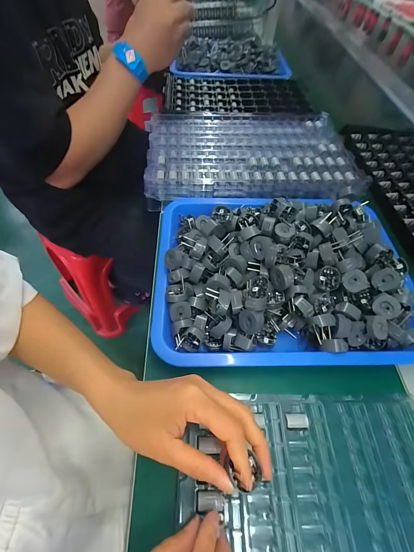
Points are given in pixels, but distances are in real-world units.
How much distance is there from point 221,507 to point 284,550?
5.6 cm

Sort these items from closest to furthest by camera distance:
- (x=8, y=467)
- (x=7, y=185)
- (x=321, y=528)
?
(x=8, y=467) → (x=321, y=528) → (x=7, y=185)

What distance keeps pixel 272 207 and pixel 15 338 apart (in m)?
0.344

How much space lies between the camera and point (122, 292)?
961mm

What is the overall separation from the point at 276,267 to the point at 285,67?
70.1 cm

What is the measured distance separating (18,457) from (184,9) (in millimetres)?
640

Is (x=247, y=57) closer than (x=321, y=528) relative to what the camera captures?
No

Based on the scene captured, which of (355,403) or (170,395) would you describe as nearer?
(170,395)

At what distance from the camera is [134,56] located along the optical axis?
43.2 cm

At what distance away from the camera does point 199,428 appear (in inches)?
9.76

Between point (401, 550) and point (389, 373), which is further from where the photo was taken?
point (389, 373)

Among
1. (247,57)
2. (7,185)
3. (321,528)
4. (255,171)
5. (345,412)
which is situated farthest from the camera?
(247,57)

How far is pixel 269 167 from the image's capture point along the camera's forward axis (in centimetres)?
44.7

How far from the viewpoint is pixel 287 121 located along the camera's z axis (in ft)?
1.803

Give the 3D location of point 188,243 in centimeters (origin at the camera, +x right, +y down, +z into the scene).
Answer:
(-2.4, -4.2, 33.8)

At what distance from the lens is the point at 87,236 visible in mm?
639

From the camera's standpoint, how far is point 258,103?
2.062ft

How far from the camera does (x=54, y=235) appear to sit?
2.138ft

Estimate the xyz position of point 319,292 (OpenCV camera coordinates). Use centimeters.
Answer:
(13.2, 2.0, 30.7)

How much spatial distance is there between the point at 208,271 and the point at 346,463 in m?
0.238

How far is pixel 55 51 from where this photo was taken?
0.454m

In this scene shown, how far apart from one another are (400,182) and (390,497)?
0.500m

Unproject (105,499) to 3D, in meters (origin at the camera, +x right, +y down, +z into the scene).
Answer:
(-0.128, 0.282, 0.329)
